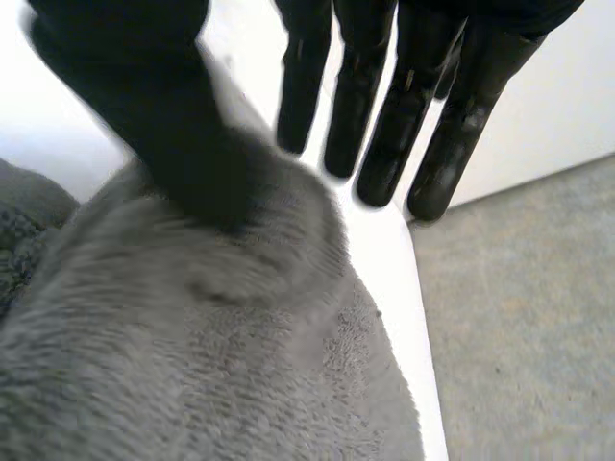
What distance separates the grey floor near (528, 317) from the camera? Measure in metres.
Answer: 0.621
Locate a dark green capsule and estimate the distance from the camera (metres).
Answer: Dark green capsule not found.
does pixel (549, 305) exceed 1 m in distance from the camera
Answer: No.
